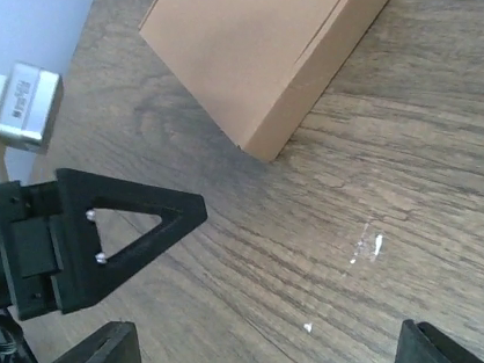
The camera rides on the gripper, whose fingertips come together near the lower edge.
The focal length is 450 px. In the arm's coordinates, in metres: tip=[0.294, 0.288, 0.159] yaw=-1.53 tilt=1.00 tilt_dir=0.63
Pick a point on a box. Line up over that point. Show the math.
Box: at (264, 7)
Going straight down, the gripper lands at: (483, 349)
Gap right in the picture ≈ -0.095 m
Gap up in the picture ≈ 0.214 m
Picture right, in the arm's axes = (cos(yaw), sin(yaw)) = (cos(-1.53), sin(-1.53)) = (0.041, -0.999)
Picture up, in the arm's axes = (-sin(yaw), cos(yaw)) = (0.999, 0.041)
Move = gap right · picture right + gap up · picture up = -0.095 · (0.041, -0.999) + 0.214 · (0.999, 0.041) = (0.210, 0.104) m
Target = tip + move = (0.294, 0.288) + (0.210, 0.104) = (0.504, 0.392) m
Length of the move = √(0.210² + 0.104²) = 0.234 m
Lined up to begin with (within 0.02 m)? 0.234 ≥ 0.02, so no
